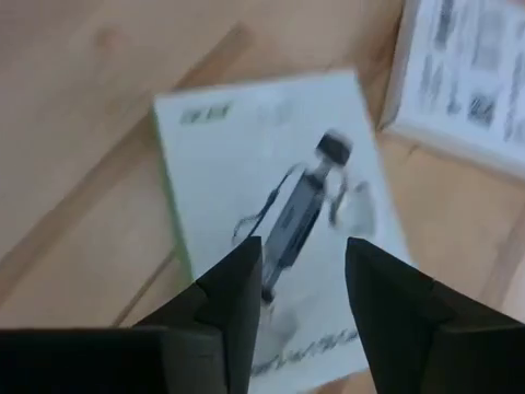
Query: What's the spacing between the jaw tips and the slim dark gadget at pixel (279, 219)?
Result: about 25 mm
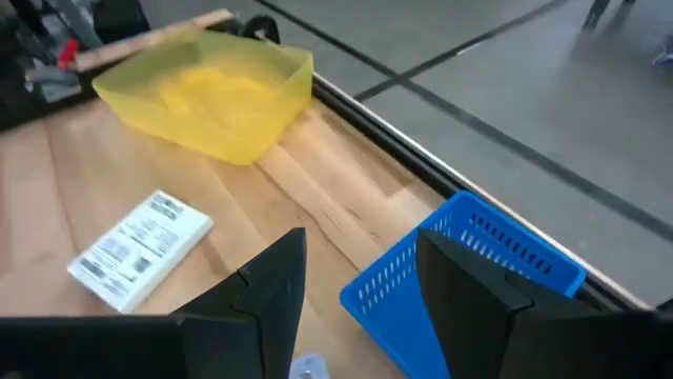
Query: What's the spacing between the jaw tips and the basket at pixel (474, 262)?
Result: about 36 mm
